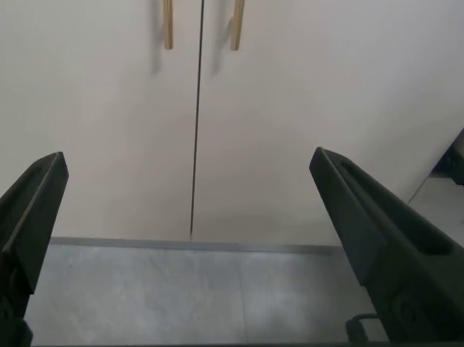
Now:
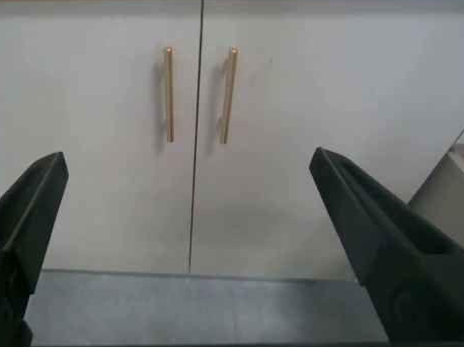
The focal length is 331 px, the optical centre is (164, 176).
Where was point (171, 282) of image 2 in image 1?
[170, 254]
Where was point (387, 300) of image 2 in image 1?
on the gripper
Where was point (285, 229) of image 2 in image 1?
[298, 189]
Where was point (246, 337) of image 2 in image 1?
[256, 313]
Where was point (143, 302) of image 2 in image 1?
[139, 276]
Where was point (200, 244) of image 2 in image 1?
[202, 210]
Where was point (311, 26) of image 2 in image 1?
out of view
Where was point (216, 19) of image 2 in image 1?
out of view
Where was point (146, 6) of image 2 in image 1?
out of view
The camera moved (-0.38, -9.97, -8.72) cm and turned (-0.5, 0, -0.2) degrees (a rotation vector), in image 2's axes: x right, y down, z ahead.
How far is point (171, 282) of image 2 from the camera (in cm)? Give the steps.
In image 1: (170, 254)
Lens distortion: small
With the camera's turn undone = (170, 254) rotated by (0.5, 0, 0.2) degrees = (170, 251)
Disparity in y = 251 − 282 = -31 px
Pixels from centre = 251 − 176 = 75 px
Depth = (focal length × move down − pixels from centre × move ahead) ÷ disparity = (331 × (-9.97) − 75 × (-8.72)) ÷ (-31) = (-3300.07 − (-654)) ÷ (-31) = -2646.07 ÷ (-31) = 85.4 cm
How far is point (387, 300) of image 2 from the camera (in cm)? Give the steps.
In image 1: it moves with the camera, so can't triangulate
Depth ≈ 8.9 cm
